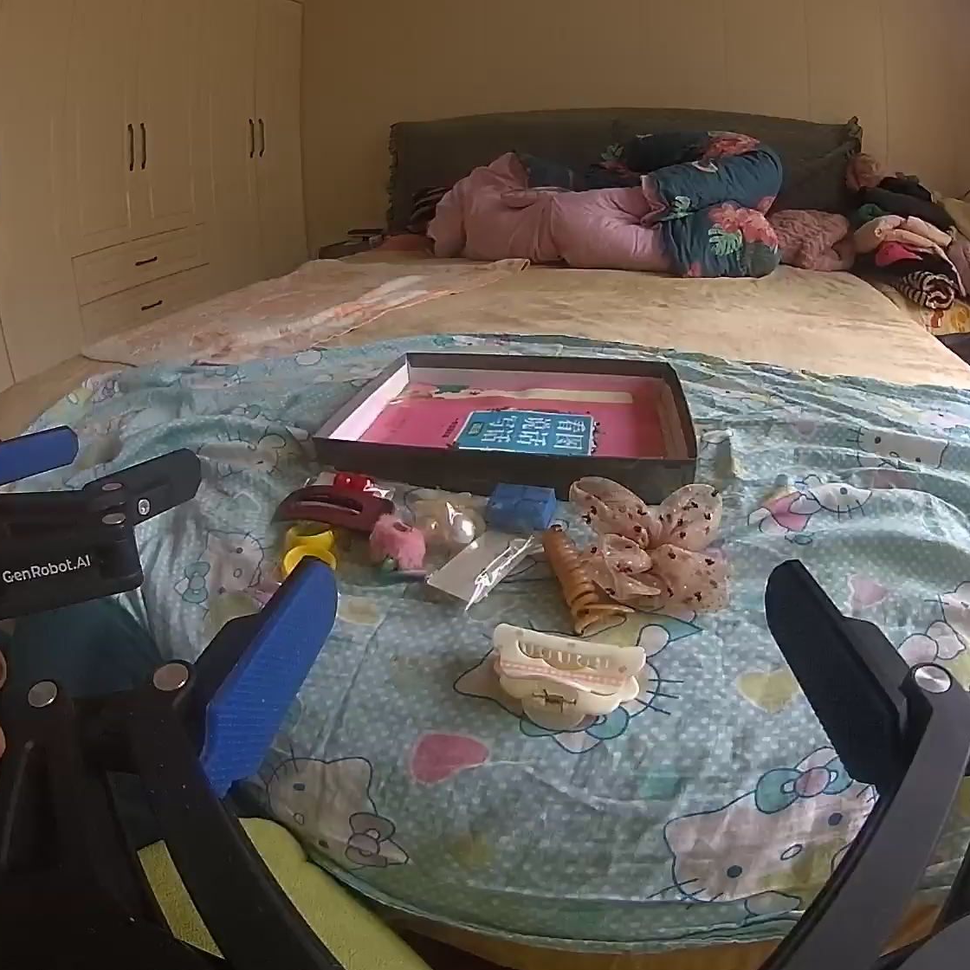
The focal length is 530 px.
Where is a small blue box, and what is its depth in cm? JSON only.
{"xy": [524, 509], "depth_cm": 34.2}
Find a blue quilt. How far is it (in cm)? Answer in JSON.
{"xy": [693, 814], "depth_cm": 17.8}
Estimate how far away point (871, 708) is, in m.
0.063
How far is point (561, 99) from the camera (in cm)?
220.7
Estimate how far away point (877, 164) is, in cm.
167.8
